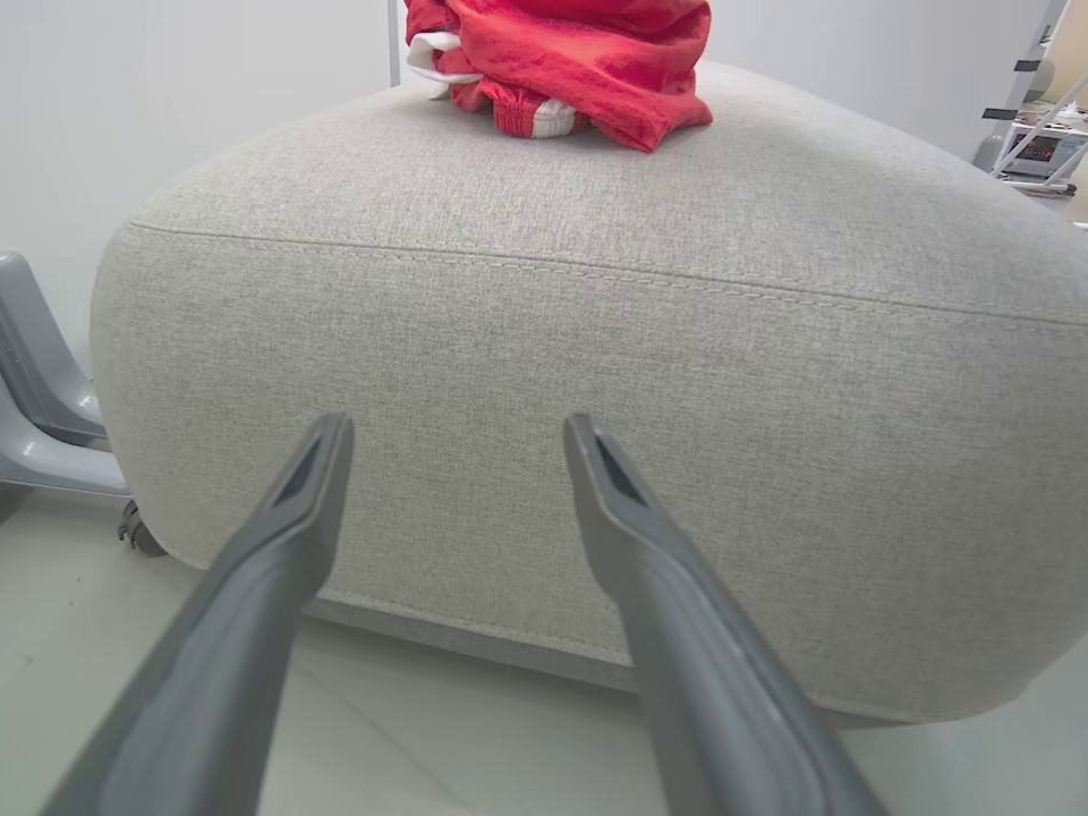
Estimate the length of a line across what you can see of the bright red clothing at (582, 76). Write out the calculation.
True size ≈ 15.7 cm
Endpoints: (422, 76), (695, 76)
Size in pixels = 695 − 422 = 273 px
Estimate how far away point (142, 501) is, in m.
0.345
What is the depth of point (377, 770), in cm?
37.1
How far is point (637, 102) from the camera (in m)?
0.267
